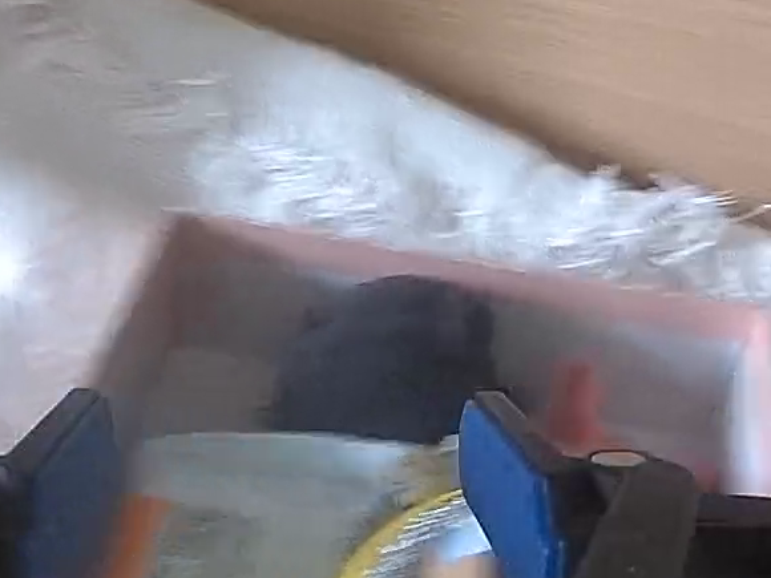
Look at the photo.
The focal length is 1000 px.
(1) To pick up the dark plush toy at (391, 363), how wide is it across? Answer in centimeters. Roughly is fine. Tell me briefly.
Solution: 6 cm, roughly.
